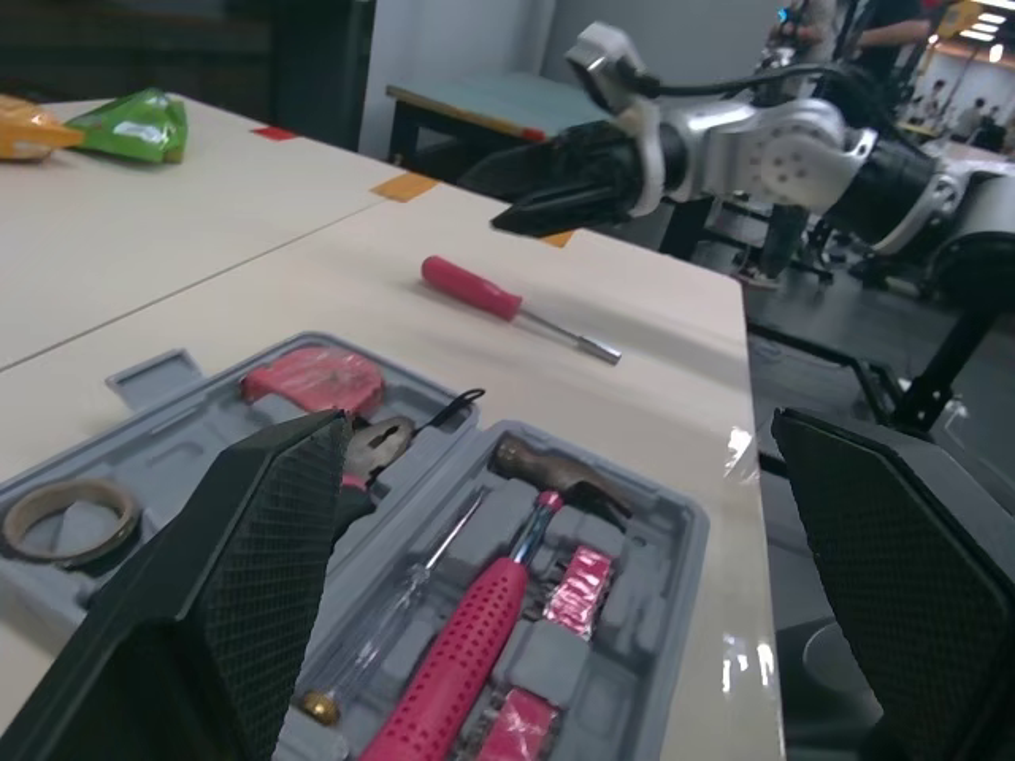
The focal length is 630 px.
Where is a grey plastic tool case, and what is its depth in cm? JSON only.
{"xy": [611, 682], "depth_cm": 23.0}
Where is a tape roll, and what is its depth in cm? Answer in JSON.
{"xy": [54, 498], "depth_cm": 22.6}
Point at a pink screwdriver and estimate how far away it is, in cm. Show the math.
Pixel: (446, 276)
Endpoints: (422, 264), (617, 362)
Size in pixels = √((617 − 422)² + (362 − 264)²) = 218 px
Physical size ≈ 17.0 cm
Depth = focal length × physical size ÷ size in pixels = 630 × 17.0 ÷ 218 = 49.1 cm
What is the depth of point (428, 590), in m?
0.24
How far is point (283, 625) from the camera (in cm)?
7.4
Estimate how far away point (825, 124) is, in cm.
36.0
